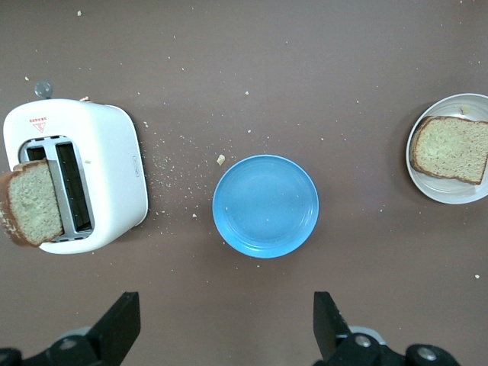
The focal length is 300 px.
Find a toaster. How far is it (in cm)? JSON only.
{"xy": [87, 141], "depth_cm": 40.1}
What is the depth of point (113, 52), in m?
0.532
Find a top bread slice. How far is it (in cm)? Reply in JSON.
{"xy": [450, 145], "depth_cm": 52.5}
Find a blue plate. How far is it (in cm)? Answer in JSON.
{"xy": [264, 206], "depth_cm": 56.7}
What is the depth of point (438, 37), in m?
0.518
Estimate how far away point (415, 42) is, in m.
0.520
